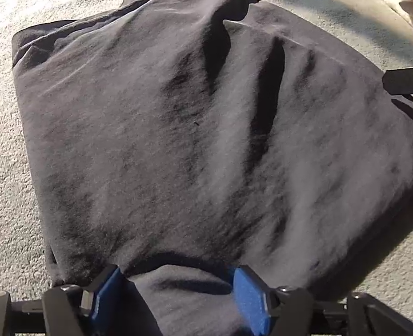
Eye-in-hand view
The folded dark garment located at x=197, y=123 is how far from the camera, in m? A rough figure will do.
About 0.19 meters from the camera.

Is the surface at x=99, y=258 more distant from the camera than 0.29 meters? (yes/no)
no

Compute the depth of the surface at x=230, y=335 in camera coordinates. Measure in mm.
Depth: 130 millimeters.

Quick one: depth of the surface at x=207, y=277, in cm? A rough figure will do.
The surface at x=207, y=277 sits about 15 centimeters away.

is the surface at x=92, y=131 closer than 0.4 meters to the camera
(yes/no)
yes

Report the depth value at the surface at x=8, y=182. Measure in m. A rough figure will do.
0.18 meters, roughly.

